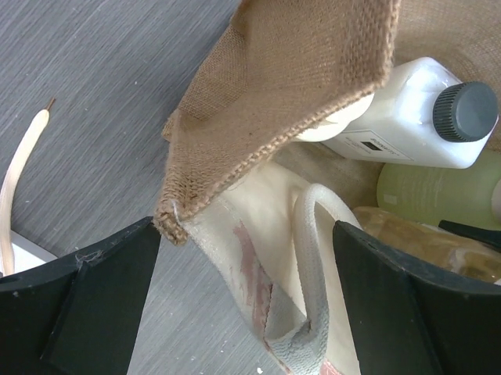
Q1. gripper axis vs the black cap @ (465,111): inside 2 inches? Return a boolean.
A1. False

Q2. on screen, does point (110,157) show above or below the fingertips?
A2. Above

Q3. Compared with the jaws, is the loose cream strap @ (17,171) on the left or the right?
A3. Left

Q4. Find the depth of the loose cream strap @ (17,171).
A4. 11.2 inches

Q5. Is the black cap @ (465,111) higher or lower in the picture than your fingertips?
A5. Higher

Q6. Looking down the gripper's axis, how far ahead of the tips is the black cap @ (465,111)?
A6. 2.5 inches

